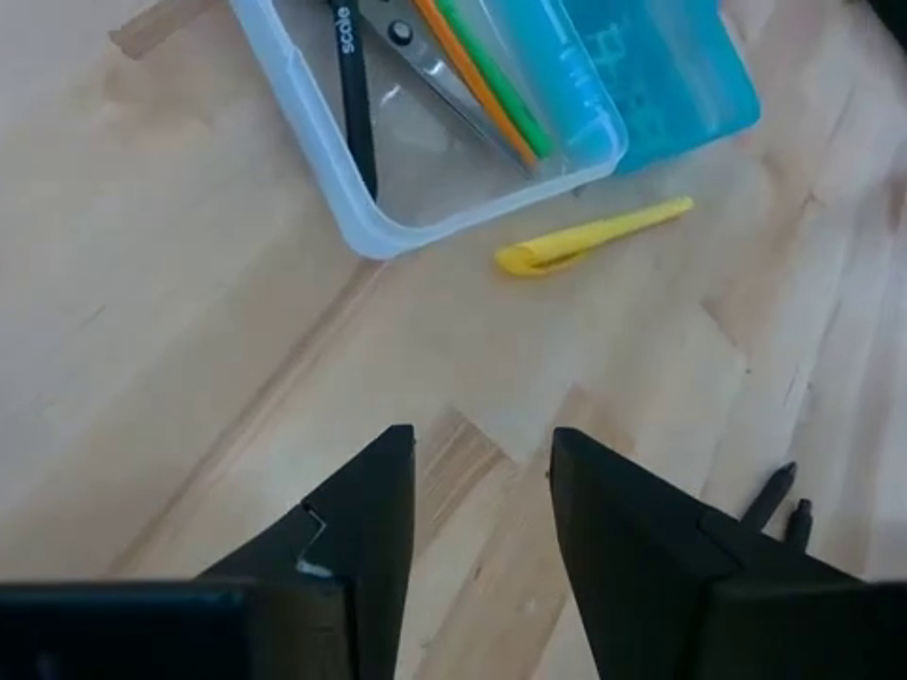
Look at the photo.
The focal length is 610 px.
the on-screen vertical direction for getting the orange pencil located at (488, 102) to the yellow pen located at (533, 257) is down
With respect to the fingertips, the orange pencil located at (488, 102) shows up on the right side of the frame.
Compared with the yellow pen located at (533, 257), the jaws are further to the left in the image.
